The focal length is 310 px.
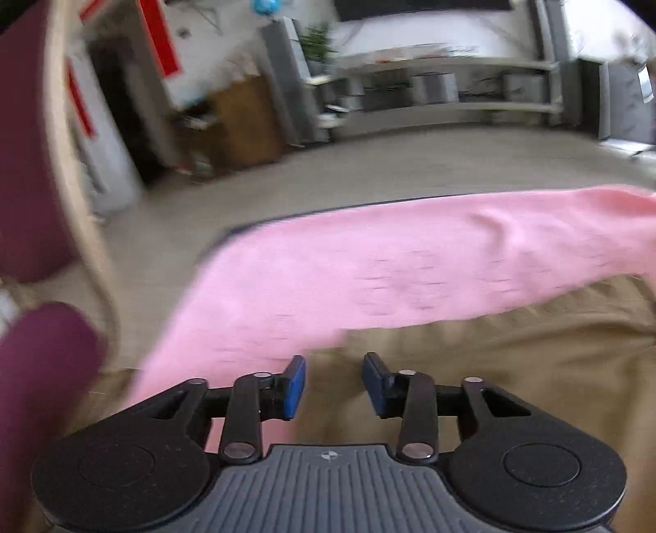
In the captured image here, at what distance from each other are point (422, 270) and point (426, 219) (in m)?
0.06

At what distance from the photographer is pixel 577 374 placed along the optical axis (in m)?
0.10

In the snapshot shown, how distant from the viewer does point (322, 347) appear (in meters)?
0.16

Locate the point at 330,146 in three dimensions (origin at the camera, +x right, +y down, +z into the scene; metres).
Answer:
(-0.008, -0.902, 1.805)

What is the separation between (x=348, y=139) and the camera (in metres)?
1.82

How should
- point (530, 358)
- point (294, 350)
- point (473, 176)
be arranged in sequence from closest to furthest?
1. point (530, 358)
2. point (294, 350)
3. point (473, 176)

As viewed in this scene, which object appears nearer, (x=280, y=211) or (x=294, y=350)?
(x=294, y=350)

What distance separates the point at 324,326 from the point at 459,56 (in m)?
1.97

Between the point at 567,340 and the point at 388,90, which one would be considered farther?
the point at 388,90

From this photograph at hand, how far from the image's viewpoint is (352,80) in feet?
5.25

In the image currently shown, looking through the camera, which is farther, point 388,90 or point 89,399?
point 388,90

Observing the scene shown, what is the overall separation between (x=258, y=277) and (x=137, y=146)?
370.2 centimetres

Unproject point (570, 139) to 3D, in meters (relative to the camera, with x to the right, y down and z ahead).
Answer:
(1.414, -0.884, 1.226)

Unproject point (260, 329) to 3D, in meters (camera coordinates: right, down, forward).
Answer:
(-0.044, 0.026, 0.183)

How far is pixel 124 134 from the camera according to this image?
99.32 inches

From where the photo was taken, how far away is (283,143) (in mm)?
1861

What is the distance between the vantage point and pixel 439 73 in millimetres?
1366

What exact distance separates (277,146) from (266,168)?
0.536 feet

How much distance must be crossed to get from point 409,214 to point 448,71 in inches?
74.79

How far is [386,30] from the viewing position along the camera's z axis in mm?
1377

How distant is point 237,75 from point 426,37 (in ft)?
4.02

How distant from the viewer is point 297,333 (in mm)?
173

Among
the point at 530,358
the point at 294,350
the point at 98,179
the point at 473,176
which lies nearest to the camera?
the point at 530,358
